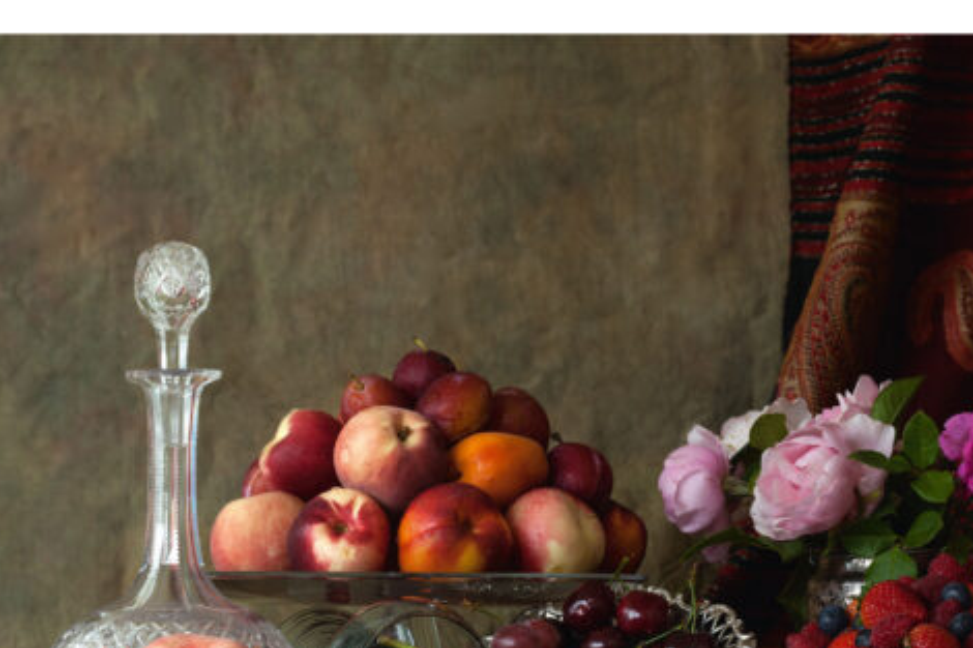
<question>Estimate the distance from the camera to the crystal decanter. A rough figure will do.</question>
<answer>122 cm</answer>
